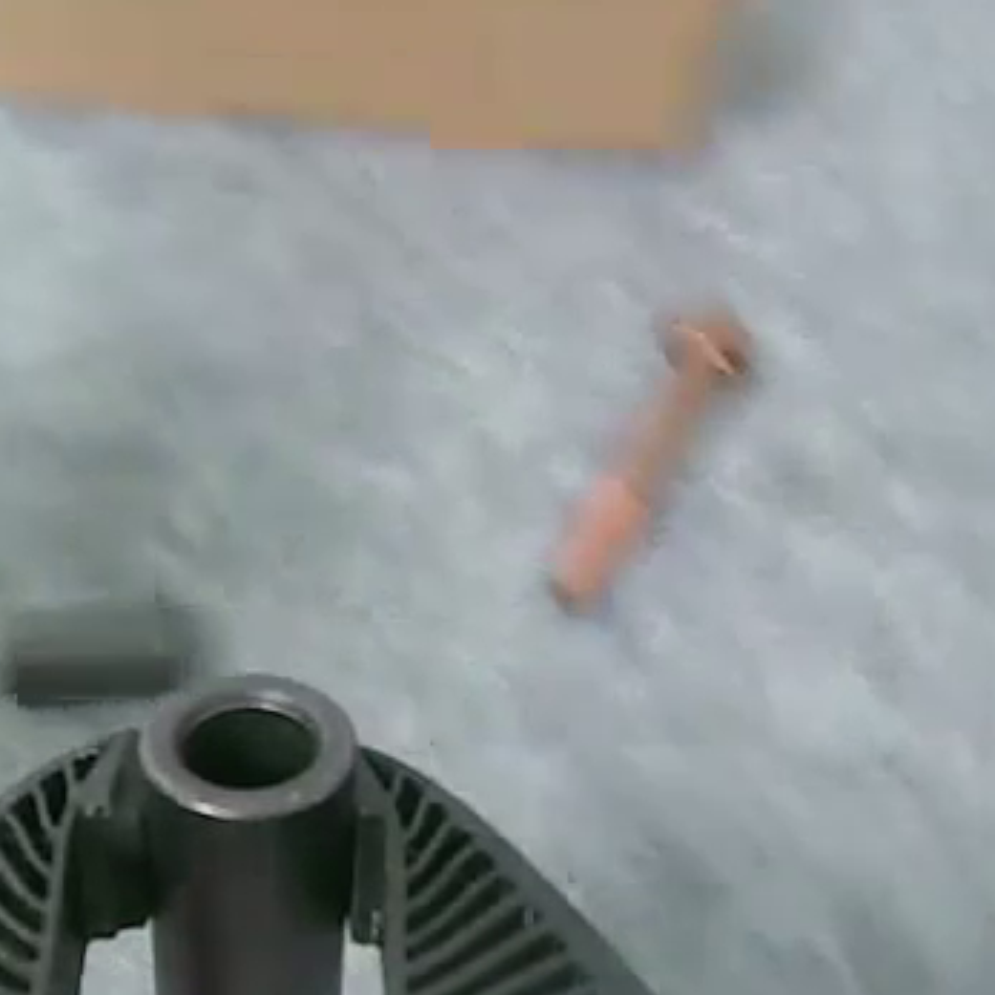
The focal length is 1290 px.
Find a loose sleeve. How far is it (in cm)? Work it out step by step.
Pixel: (98, 652)
Opposite edges: (4, 662), (204, 641)
Apparent span = sqrt((204 - 4)^2 + (662 - 641)^2) = 201 px
Real span: about 4.1 cm
Depth = focal length * real span / apparent span = 1290 * 4.1 / 201 = 26.3 cm
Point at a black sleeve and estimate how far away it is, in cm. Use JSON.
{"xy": [242, 864], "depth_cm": 11.5}
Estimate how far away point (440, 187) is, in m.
0.32
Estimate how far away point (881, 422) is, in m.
0.29
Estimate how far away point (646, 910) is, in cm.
23.6
